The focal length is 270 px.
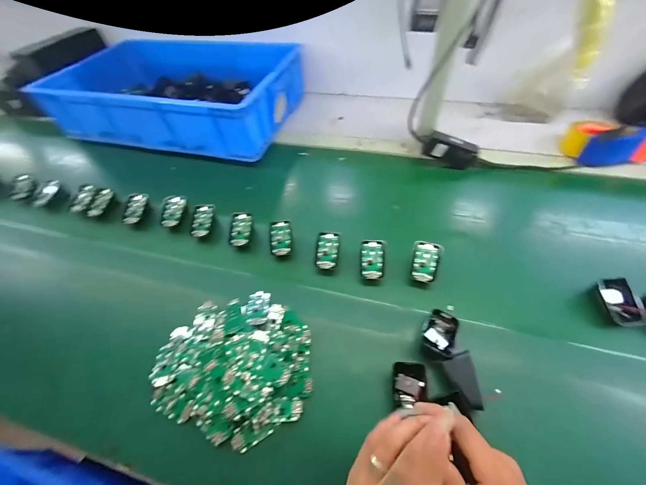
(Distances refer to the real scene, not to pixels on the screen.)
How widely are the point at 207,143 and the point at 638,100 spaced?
113.1 cm

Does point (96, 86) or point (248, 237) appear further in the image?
point (96, 86)

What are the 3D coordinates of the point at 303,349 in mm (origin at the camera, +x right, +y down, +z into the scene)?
(-30, 161, 408)

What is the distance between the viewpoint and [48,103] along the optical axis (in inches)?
28.30

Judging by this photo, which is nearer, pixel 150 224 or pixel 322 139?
pixel 150 224

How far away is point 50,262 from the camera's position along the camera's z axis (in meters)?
0.991

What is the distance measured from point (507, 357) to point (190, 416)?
1.578 ft

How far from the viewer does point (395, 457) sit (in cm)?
21.8

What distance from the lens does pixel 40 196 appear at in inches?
26.29

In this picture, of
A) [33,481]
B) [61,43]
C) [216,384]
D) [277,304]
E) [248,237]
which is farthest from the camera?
[61,43]

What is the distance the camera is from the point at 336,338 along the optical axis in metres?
0.411

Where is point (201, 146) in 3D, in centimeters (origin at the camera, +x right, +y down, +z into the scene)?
(-31.0, -24.5, 69.5)

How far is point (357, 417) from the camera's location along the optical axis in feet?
1.180

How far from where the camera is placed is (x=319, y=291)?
1.543 feet

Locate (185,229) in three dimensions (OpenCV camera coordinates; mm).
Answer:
(-293, -28, 579)

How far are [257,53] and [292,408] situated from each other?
0.902 meters

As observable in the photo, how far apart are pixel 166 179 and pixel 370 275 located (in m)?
0.551

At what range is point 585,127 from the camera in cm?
60.6

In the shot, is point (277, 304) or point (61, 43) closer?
point (277, 304)

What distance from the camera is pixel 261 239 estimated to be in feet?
1.812

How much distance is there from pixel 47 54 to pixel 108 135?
34.9 centimetres

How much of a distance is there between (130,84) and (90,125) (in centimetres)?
32.2

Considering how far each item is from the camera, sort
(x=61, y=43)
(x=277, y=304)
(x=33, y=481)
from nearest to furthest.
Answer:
(x=277, y=304) < (x=33, y=481) < (x=61, y=43)
